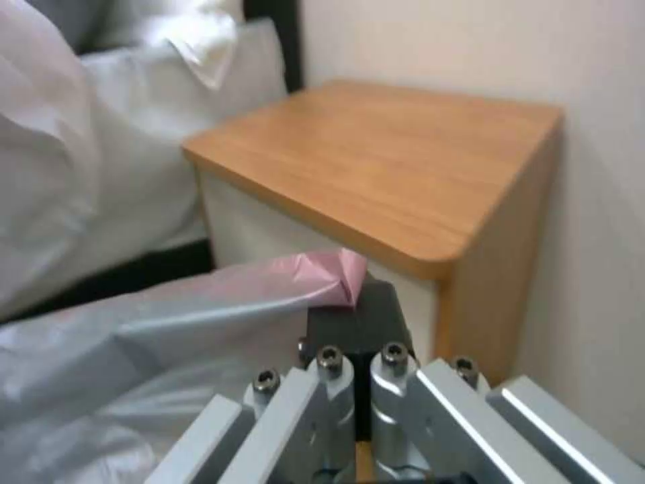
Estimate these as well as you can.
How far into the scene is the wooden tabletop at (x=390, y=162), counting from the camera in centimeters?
roughly 34.3 cm
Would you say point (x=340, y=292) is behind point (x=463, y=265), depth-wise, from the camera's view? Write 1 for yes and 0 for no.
0
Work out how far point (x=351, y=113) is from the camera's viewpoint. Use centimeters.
roughly 48.2 cm
